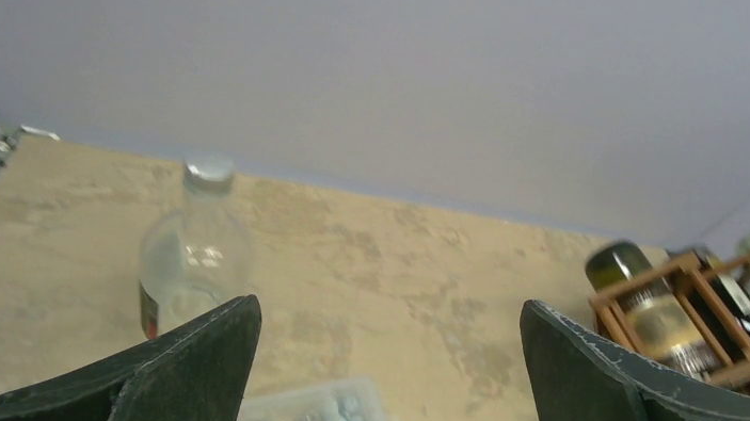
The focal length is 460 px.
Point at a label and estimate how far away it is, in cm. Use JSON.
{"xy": [661, 324], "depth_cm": 51.1}
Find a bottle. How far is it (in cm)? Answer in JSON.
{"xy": [194, 248], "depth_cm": 36.9}
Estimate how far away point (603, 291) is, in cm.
51.7
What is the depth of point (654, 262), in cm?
94.5
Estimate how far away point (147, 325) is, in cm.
41.3
